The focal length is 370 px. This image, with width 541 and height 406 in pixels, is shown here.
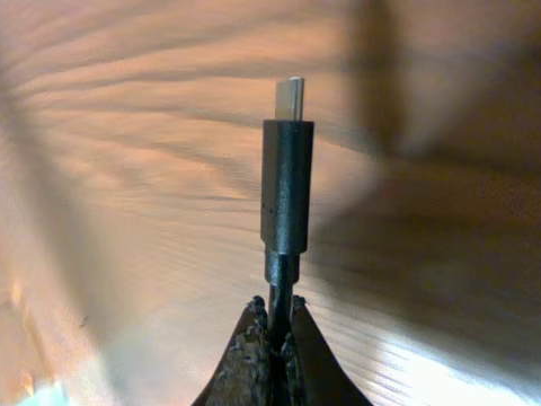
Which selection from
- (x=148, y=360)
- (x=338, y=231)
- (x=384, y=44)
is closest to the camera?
(x=384, y=44)

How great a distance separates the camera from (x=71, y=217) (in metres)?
0.28

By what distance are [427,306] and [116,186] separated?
16.5cm

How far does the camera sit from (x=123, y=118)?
0.541ft

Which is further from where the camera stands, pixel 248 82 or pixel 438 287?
pixel 248 82

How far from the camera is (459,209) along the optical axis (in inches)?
2.84

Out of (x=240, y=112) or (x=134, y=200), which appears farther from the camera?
(x=134, y=200)

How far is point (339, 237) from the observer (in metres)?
0.10

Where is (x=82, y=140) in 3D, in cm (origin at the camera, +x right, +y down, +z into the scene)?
(-10.9, -3.7, 21.1)

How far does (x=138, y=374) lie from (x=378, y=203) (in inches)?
10.48

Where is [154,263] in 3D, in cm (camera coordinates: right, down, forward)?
(-6.0, 3.1, 18.9)

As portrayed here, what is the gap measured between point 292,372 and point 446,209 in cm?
4.4

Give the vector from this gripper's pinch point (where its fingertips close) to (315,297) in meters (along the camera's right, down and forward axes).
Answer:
(0.015, -0.006, 0.015)

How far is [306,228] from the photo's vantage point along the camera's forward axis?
75mm

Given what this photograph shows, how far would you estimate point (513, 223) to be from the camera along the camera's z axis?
6.6 cm

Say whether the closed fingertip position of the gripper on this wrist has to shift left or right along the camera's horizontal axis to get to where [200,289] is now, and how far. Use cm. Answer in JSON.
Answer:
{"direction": "left", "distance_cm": 2.9}

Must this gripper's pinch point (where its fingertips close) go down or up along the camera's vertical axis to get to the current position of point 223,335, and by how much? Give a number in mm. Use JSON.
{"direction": "down", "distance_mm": 23}

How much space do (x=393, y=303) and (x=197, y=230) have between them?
84 mm

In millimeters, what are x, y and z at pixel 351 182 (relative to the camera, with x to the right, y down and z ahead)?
(19, -5, 88)

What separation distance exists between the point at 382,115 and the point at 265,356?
5.4cm

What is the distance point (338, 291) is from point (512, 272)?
0.144 feet

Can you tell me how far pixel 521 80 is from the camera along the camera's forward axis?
0.06m

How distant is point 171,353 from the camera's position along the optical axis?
21.1 cm

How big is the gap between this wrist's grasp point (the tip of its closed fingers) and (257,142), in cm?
5.3

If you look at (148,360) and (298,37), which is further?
(148,360)

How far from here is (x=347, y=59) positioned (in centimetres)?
7.9

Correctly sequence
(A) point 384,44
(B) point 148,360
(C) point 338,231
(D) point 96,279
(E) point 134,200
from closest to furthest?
(A) point 384,44
(C) point 338,231
(E) point 134,200
(B) point 148,360
(D) point 96,279
